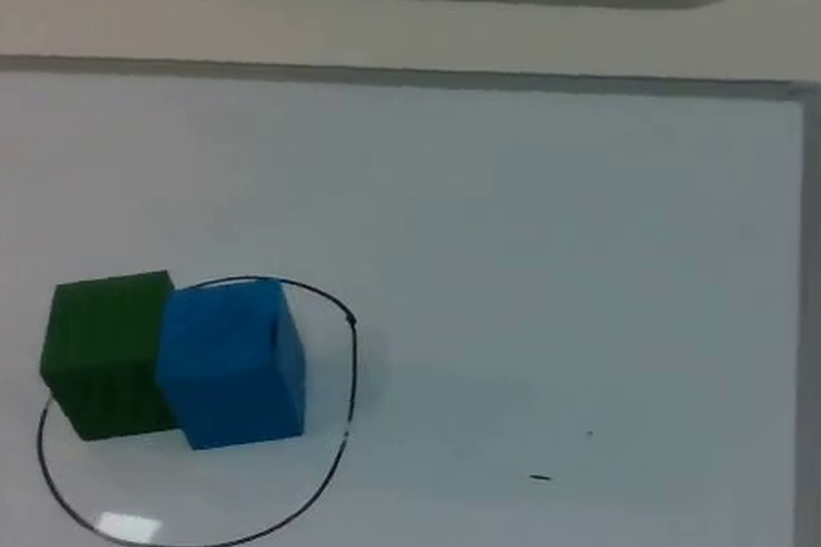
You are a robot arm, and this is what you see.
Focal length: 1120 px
Operator: If the green cube at 101,344 had been mistakenly moved to exactly where the blue cube at 232,349 is, which way would it need to go back in the image, right or left?
Robot: left
Operator: Drawing a vertical divider line midway between the blue cube at 232,349 and the green cube at 101,344, which side of it is the green cube at 101,344 on, right or left?
Robot: left
Operator: To get the black hand-drawn circle out of the picture by the longest sideways route, do I slide it right or left?
Robot: right
